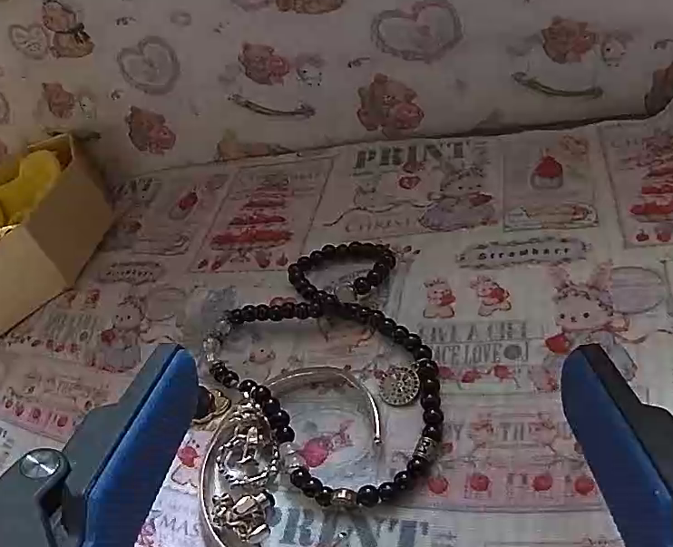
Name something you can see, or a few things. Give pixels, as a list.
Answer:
- black bead bracelet (418, 406)

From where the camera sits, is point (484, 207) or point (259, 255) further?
point (259, 255)

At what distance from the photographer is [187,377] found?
0.111m

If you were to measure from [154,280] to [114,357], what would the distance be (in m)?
0.042

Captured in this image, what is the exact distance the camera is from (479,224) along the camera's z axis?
0.201 metres

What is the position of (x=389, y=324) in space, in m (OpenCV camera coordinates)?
(0.017, 0.016, 0.175)

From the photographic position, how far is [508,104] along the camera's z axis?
227mm

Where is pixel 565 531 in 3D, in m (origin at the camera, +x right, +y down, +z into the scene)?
(0.055, 0.066, 0.121)

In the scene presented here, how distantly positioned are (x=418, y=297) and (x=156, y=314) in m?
0.108

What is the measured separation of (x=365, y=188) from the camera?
23.9cm

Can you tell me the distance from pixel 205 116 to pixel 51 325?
12.8cm

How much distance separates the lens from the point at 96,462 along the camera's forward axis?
0.256ft

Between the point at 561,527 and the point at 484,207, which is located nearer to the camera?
the point at 561,527

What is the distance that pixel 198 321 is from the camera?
0.690 feet

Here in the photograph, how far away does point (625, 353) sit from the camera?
145mm

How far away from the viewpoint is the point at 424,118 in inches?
9.56

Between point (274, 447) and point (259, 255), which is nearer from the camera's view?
point (274, 447)

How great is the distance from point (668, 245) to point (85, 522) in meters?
0.179
